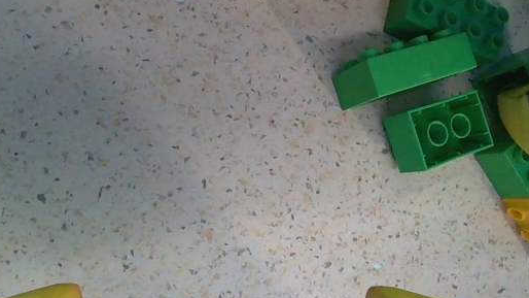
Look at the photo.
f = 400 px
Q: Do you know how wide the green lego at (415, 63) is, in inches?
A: 1.0 in
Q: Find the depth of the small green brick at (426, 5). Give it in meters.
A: 0.213 m
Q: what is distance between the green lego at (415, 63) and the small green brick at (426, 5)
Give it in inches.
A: 1.7 in
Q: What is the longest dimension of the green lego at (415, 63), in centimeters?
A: 7.1 cm
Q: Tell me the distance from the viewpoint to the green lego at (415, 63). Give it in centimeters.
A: 19.4 cm
